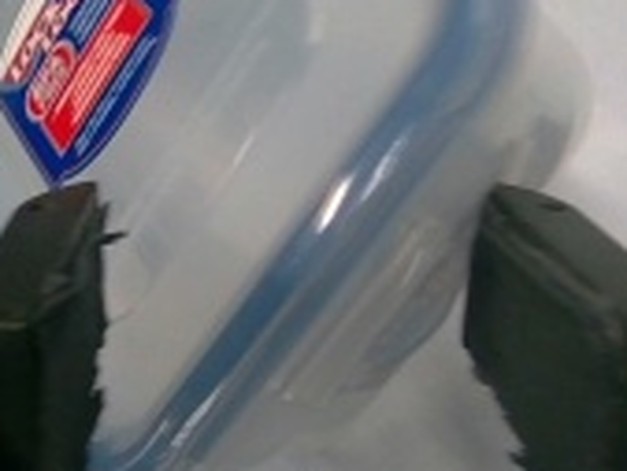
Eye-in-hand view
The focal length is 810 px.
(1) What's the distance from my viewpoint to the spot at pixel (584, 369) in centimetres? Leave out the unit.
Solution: 7.6
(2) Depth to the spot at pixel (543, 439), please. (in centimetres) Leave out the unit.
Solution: 8.5
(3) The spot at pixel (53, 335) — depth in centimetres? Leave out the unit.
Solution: 7.0
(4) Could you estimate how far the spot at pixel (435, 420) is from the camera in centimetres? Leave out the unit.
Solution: 13.8
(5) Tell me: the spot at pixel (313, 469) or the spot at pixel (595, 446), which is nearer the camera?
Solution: spot at pixel (595, 446)
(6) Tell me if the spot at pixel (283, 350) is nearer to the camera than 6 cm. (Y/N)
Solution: N
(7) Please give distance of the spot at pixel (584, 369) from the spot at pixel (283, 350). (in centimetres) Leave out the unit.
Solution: 3.0
